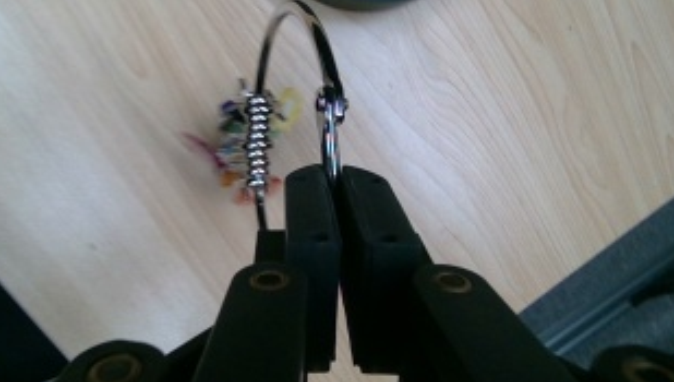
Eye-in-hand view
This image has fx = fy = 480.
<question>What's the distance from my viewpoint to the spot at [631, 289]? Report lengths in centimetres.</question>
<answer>131.5 cm from the camera.</answer>
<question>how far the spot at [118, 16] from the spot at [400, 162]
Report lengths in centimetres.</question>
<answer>Close to 19.0 cm.</answer>
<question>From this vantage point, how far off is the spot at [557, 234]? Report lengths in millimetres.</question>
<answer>361 mm from the camera.</answer>
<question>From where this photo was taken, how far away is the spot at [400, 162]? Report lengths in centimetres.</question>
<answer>It's 31.5 cm away.</answer>
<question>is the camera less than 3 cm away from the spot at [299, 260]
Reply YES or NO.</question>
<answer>NO</answer>
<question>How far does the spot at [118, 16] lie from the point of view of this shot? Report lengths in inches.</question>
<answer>About 9.9 in from the camera.</answer>
